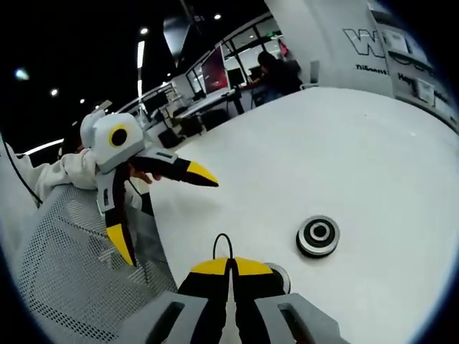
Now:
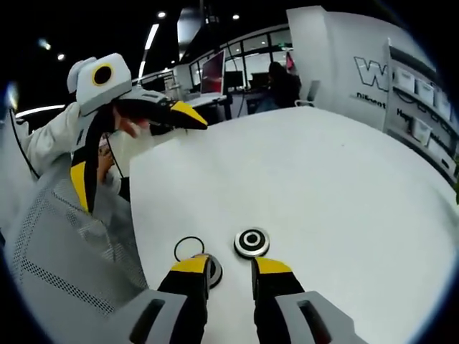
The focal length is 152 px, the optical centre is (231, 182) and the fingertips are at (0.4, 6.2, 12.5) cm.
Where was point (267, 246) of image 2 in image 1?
[336, 240]
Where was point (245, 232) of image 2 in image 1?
[310, 223]
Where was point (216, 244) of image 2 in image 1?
[273, 245]
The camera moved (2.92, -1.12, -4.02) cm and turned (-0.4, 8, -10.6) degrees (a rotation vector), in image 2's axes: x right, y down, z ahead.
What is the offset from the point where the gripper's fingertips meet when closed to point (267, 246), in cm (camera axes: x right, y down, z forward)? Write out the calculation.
In image 1: (336, 240)
Lens distortion: too large to triangulate
Depth ≈ 16.3 cm
Right of the camera ≈ 4.1 cm
Down from the camera ≈ 7.5 cm
Offset = (right, down, depth) − fingertips = (4.1, 7.5, 16.3) − (0.4, 6.2, 12.5) = (3.7, 1.3, 3.8) cm
Would the fingertips close on that exact spot? no
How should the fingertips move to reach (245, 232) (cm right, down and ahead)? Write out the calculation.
In image 1: (310, 223)
Lens distortion: too large to triangulate
Depth ≈ 18.0 cm
Right of the camera ≈ 1.7 cm
Down from the camera ≈ 6.2 cm
Offset = (right, down, depth) − fingertips = (1.7, 6.2, 18.0) − (0.4, 6.2, 12.5) = (1.3, 0.0, 5.5) cm
Would the fingertips close on that exact spot? no
